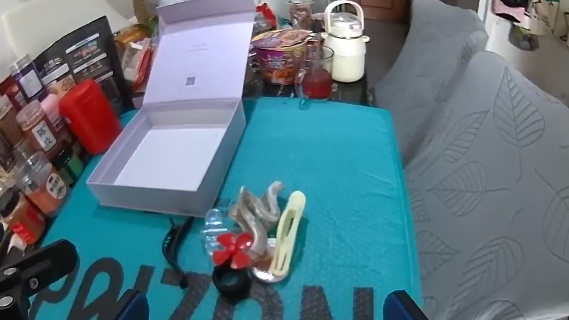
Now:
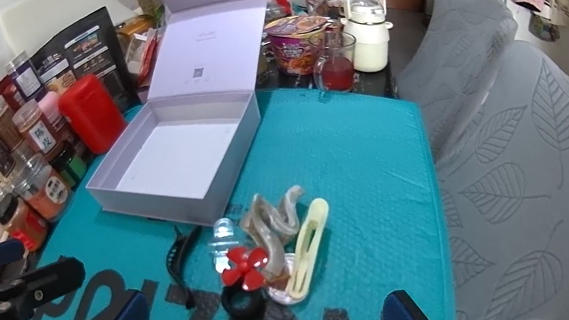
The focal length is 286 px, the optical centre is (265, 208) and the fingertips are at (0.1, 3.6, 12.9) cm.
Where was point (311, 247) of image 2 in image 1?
[291, 232]
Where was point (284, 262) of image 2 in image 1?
[266, 245]
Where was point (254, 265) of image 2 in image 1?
[241, 247]
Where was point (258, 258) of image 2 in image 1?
[244, 241]
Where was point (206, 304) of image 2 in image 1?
[198, 284]
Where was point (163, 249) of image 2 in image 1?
[159, 237]
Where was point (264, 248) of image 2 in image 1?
[250, 233]
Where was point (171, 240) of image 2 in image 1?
[166, 229]
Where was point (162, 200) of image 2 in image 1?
[158, 193]
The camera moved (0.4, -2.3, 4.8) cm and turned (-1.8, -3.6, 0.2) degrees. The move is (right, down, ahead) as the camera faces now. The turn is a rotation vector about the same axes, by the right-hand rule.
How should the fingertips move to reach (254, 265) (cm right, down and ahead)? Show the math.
In image 1: (241, 247)
Lens distortion: small
Corrected for the turn = (241, 247) rotated by (1.8, 3.6, -0.2) degrees = (259, 238)
Disparity in y = 238 − 265 = -27 px
Pixels from centre = 238 − 208 = 30 px
Depth = (focal length × move down − pixels from centre × move ahead) ÷ disparity = (286 × (-2.3) − 30 × 4.8) ÷ (-27) = (-657.8 − 144) ÷ (-27) = -801.8 ÷ (-27) = 29.7 cm
Right of the camera = (x − centre x) × depth ÷ focal length = (254 − 265) × 29.7 ÷ 286 = -1.1 cm
Down from the camera = (y − centre y) × depth ÷ focal length = (265 − 208) × 29.7 ÷ 286 = 5.9 cm
From the fingertips = (right, down, depth) − fingertips = (-1.1, 5.9, 29.7) − (0.1, 3.6, 12.9) = (-1.2, 2.3, 16.8) cm
Between the fingers? no
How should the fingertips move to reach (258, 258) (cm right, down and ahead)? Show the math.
In image 1: (244, 241)
Lens distortion: small
Corrected for the turn = (244, 241) rotated by (1.8, 3.6, -0.2) degrees = (262, 232)
Disparity in y = 232 − 258 = -26 px
Pixels from centre = 232 − 208 = 24 px
Depth = (focal length × move down − pixels from centre × move ahead) ÷ disparity = (286 × (-2.3) − 24 × 4.8) ÷ (-26) = (-657.8 − 115.2) ÷ (-26) = -773 ÷ (-26) = 29.7 cm
Right of the camera = (x − centre x) × depth ÷ focal length = (258 − 265) × 29.7 ÷ 286 = -0.7 cm
Down from the camera = (y − centre y) × depth ÷ focal length = (258 − 208) × 29.7 ÷ 286 = 5.2 cm
From the fingertips = (right, down, depth) − fingertips = (-0.7, 5.2, 29.7) − (0.1, 3.6, 12.9) = (-0.8, 1.6, 16.8) cm
Between the fingers? no
